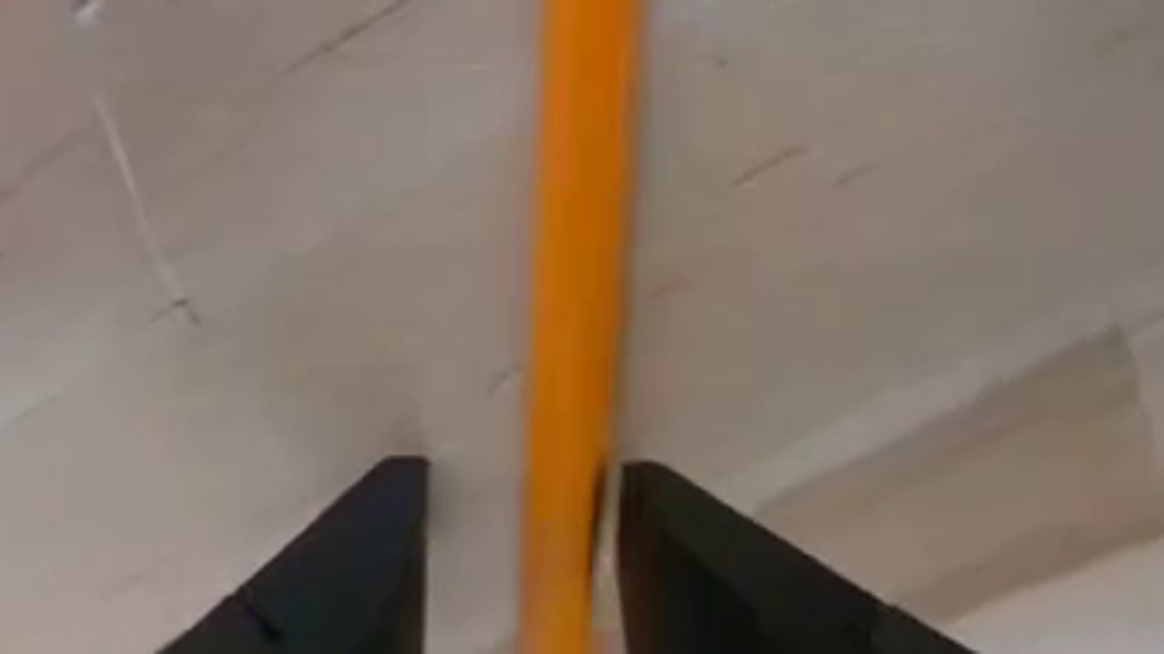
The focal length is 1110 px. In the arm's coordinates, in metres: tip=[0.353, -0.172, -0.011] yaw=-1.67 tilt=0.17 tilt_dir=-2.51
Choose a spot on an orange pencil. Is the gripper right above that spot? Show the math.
Orange pencil: at (570, 214)
Where the gripper would land: (537, 517)
Gap right in the image ≈ 0.002 m
Gap up in the image ≈ 0.031 m
Image right, in the arm's axes = (cos(yaw), sin(yaw)) = (cos(-1.67), sin(-1.67)) = (-0.099, -0.995)
Image up, in the arm's axes = (-sin(yaw), cos(yaw)) = (0.995, -0.099)
Move = gap right × image right + gap up × image up = 0.002 × (-0.099, -0.995) + 0.031 × (0.995, -0.099) = (0.031, -0.005) m
New position = tip + move = (0.353, -0.172) + (0.031, -0.005) = (0.384, -0.177) m
Length of the move = √(0.031² + (-0.005)²) = 0.031 m
Lined up (within 0.02 m)? 0.031 ≥ 0.02, so no
